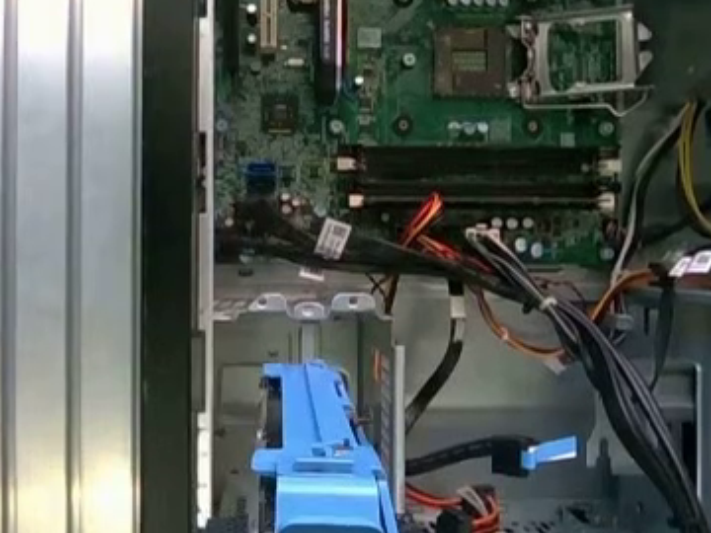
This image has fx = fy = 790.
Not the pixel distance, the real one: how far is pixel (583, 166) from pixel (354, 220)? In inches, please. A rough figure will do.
5 in
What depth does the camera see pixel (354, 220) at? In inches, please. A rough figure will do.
18 in
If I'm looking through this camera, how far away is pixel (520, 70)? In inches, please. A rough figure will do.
18 in
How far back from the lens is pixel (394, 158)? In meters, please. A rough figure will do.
0.45 m
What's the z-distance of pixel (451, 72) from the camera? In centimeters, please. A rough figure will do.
46 cm
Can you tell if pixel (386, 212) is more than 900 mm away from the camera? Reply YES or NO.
NO
